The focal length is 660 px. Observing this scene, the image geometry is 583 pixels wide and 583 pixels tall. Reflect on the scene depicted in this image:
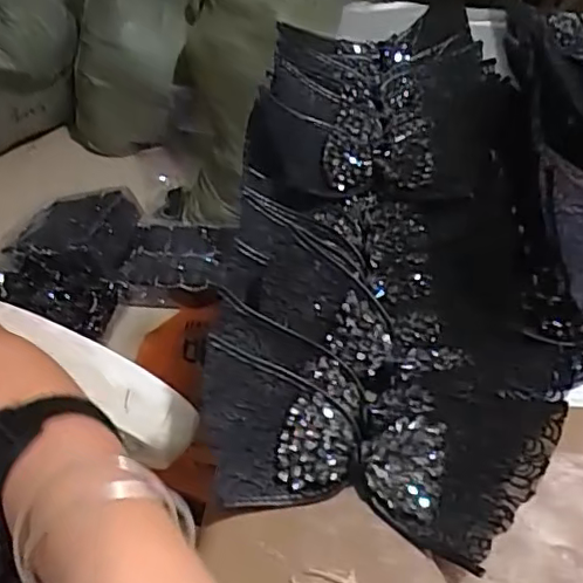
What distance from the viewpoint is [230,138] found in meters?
1.43

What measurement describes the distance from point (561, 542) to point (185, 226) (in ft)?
3.95

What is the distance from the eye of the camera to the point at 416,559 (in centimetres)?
38.1

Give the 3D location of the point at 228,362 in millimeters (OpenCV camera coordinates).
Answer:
(-39, 43, 409)

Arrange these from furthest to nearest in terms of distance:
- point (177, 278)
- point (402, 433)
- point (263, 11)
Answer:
1. point (177, 278)
2. point (263, 11)
3. point (402, 433)

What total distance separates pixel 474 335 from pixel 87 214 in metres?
1.14

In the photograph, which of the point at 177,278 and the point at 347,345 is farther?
the point at 177,278

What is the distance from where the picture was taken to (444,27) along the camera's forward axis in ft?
2.21

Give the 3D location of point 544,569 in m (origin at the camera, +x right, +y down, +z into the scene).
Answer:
(0.139, 0.152, 0.377)

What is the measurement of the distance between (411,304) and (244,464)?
160 mm

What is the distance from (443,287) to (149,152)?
52.92 inches

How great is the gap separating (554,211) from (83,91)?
1454 mm

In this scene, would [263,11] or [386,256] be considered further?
[263,11]

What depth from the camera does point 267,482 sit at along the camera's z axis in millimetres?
401

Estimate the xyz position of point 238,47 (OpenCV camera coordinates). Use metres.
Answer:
(-0.109, -0.498, 1.334)

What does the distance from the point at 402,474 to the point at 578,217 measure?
0.21 meters

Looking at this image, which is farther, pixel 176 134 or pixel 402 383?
pixel 176 134

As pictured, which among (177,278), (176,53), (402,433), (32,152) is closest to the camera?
(402,433)

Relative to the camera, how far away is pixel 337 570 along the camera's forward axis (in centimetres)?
37.6

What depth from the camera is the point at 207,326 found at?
1.24 m

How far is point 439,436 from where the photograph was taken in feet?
1.30

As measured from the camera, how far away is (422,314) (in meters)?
0.46

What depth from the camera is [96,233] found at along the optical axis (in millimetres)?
1391
